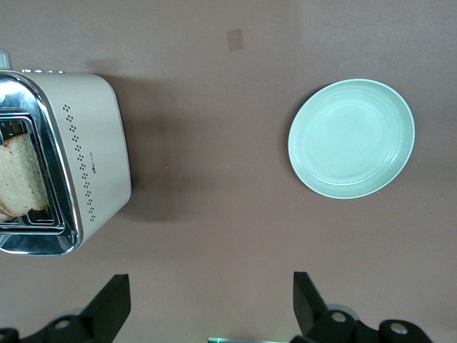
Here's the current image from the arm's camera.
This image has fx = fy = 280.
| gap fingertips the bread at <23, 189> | 31 centimeters |
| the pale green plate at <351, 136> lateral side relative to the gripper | right |
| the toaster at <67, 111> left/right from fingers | left 20 centimeters |
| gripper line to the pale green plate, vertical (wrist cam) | up 10 centimeters |
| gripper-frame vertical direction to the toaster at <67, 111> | up |
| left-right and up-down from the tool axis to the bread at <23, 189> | left 25 centimeters, then up 3 centimeters |
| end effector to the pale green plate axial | 31 centimeters |
